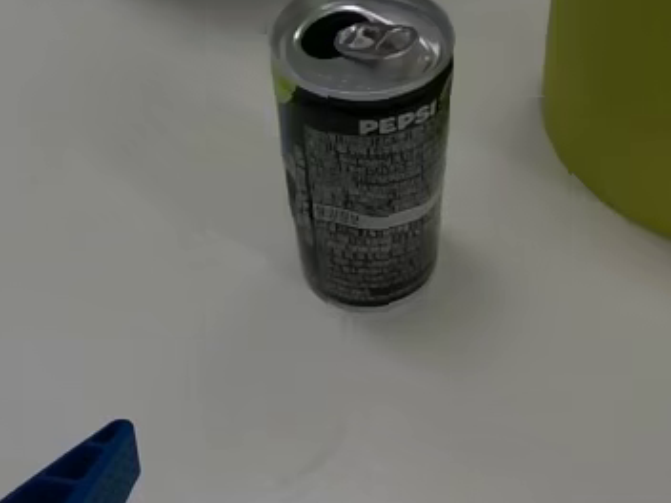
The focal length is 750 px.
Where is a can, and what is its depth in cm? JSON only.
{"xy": [363, 100], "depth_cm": 19.6}
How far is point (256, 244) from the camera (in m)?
0.29
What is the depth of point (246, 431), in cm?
23.6
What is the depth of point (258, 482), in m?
0.23
